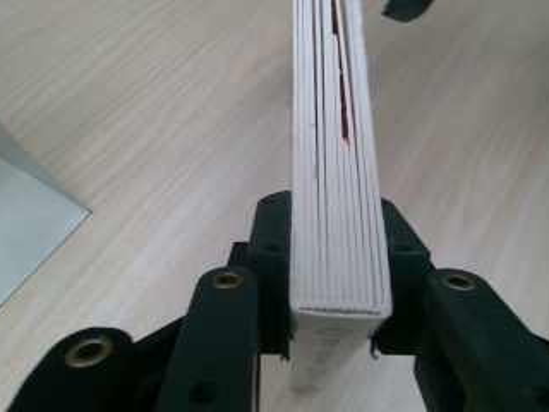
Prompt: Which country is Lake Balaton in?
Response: Lake Balaton is in Hungary.

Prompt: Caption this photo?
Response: A black gripper holds a white, layered item above a pale wood-grain surface.

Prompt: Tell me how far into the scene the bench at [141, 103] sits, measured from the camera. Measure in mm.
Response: Around 264 mm

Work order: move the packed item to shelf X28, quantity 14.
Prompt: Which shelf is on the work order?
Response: The work order gives shelf X28.

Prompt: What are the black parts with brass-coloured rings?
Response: The gripper's fingers

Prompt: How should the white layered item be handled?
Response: Grip it gently but firmly on both sides so its layers don't get crushed or slip.

